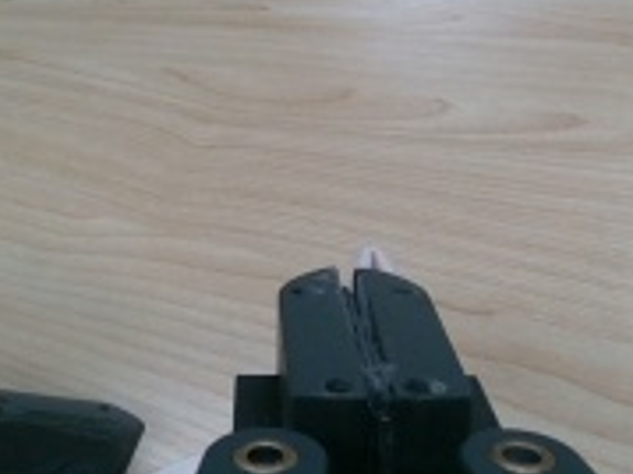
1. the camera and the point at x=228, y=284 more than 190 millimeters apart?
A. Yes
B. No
A.
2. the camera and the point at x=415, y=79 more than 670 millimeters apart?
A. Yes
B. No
B.
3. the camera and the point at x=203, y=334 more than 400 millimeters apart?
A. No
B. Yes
A.
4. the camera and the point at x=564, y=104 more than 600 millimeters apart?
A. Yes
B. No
B.
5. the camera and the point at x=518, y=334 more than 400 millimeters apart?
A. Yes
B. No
B.
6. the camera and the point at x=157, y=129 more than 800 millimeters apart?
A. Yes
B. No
B.
